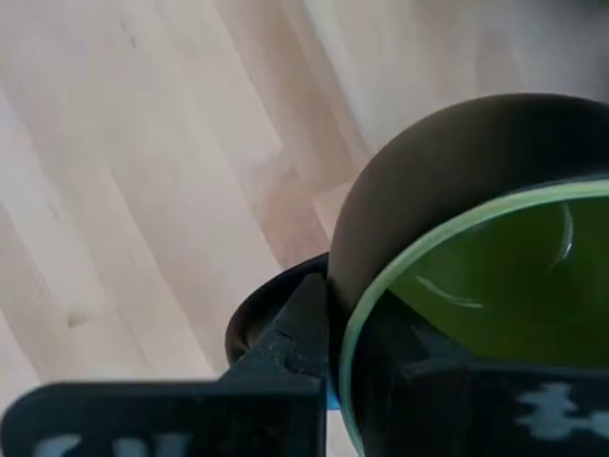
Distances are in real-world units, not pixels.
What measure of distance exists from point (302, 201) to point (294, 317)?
0.269 metres

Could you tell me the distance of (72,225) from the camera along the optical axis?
1.118 ft

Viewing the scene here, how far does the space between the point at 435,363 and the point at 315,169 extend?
29.0 centimetres

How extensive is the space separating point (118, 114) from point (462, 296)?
30.6 cm

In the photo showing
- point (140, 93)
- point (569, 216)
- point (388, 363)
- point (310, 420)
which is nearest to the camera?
point (310, 420)

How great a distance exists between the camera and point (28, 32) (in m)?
0.327

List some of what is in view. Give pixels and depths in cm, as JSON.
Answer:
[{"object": "green-lined mug", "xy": [519, 305], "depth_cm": 14.1}]

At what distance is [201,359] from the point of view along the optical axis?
354 mm

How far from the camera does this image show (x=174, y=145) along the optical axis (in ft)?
1.111

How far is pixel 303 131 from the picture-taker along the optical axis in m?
0.341

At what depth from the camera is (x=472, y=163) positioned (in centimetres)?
8.1

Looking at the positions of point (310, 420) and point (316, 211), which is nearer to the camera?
point (310, 420)

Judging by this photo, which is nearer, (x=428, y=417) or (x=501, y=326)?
(x=428, y=417)

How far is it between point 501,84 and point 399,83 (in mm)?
49

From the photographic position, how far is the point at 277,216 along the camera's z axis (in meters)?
0.346

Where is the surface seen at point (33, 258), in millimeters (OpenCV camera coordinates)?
(-232, 25, 341)

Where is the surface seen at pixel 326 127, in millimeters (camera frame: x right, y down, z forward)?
(18, -83, 341)

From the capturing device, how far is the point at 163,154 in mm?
339
